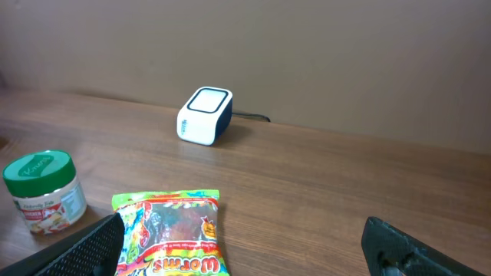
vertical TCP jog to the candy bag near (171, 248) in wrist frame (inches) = down: 5.4
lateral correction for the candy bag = left
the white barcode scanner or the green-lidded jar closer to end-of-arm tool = green-lidded jar
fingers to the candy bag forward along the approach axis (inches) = 4.3
